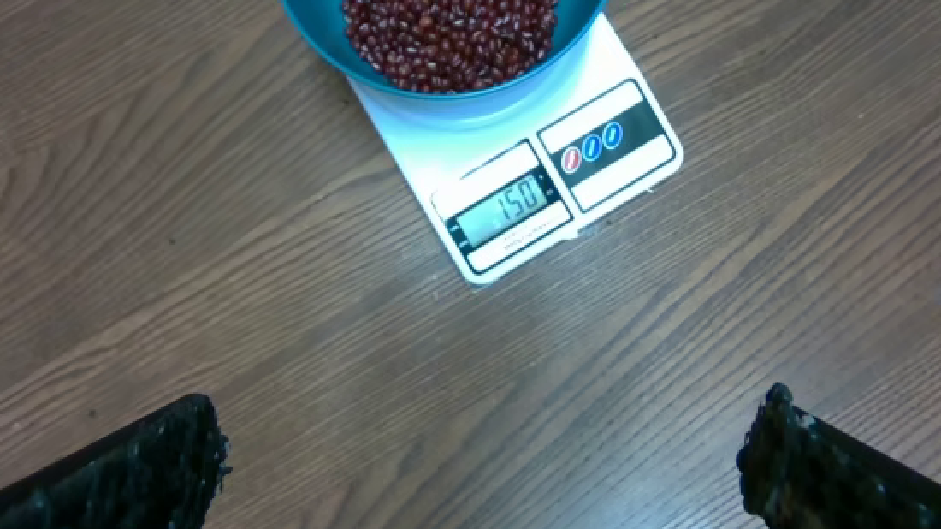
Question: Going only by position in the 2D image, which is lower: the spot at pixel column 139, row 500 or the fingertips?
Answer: The spot at pixel column 139, row 500.

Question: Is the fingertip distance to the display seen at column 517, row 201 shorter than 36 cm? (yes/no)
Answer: Yes.

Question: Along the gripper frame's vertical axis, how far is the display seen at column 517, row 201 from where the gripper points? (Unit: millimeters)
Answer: 58 mm down.

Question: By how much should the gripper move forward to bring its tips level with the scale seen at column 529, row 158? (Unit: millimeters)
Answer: 245 mm.

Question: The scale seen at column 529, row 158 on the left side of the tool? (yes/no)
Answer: No.

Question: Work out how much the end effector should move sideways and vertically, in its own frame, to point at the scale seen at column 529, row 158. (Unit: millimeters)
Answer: 21 mm right; 35 mm down.

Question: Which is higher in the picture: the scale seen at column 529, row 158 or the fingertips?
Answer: The scale seen at column 529, row 158.

